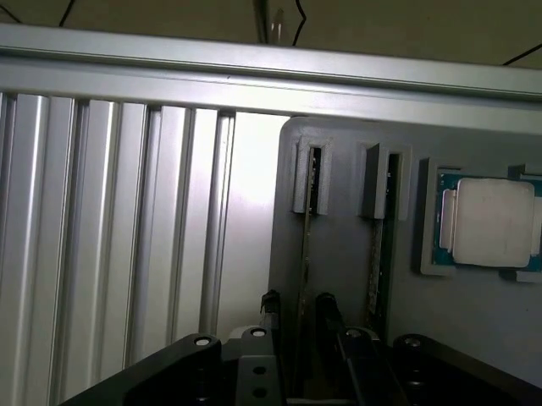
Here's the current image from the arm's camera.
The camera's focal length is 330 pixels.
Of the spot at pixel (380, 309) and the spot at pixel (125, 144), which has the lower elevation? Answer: spot at pixel (125, 144)
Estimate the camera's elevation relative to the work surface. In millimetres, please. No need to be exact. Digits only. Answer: 180
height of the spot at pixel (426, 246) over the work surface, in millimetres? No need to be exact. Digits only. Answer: 18
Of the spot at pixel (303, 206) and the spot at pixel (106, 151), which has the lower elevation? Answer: spot at pixel (106, 151)
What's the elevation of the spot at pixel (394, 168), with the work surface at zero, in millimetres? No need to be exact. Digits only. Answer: 27
